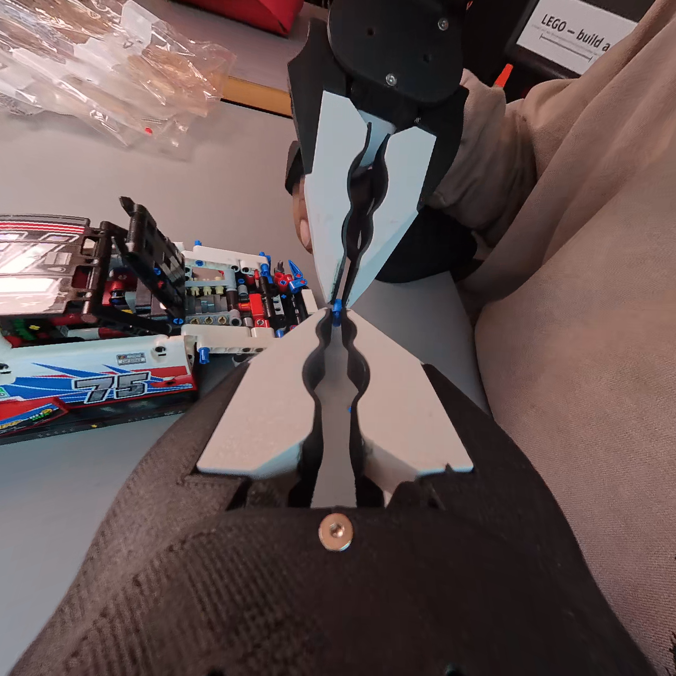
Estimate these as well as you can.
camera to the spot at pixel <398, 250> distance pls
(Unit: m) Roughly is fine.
around 0.30 m
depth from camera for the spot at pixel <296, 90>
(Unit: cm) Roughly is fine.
around 14 cm
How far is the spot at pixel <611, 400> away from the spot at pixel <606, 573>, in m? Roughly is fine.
around 0.09 m
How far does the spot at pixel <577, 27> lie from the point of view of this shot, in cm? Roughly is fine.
around 46 cm
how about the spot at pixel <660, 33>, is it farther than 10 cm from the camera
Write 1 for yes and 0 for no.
1
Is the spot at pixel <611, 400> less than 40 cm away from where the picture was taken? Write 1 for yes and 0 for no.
1
